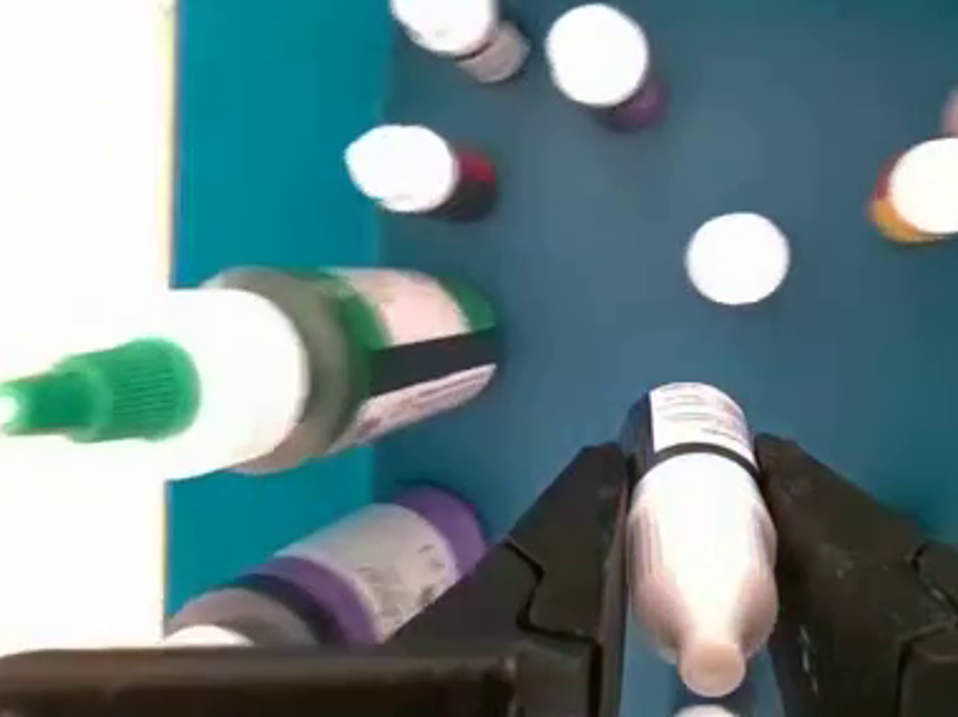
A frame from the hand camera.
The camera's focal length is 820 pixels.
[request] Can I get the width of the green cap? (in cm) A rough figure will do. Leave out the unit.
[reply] 1
